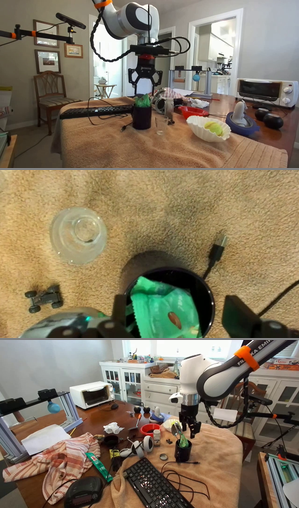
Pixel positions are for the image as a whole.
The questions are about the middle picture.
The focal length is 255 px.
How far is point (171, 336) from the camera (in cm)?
18.3
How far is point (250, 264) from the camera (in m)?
0.30
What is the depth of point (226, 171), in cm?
27.6
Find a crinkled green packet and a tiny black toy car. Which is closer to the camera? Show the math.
Crinkled green packet: pixel (167, 312), depth ≈ 19.1 cm
Tiny black toy car: pixel (44, 298), depth ≈ 29.3 cm
Compare the depths: 19.1 < 29.3
Closer to the camera: crinkled green packet
